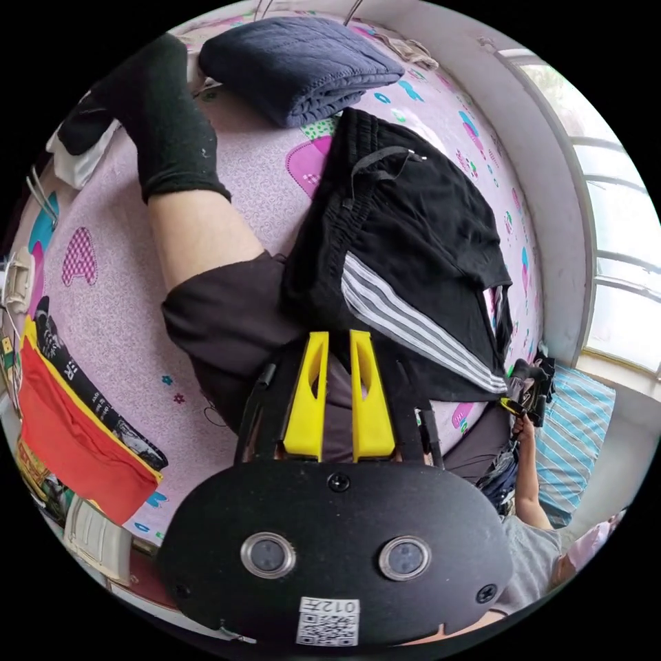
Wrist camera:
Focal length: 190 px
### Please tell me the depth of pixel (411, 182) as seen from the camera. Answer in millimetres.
295 mm

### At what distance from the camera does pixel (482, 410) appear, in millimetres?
744 mm

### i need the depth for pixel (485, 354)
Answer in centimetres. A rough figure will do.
58 cm

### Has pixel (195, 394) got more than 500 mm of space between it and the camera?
No

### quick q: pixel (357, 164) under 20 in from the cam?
Yes

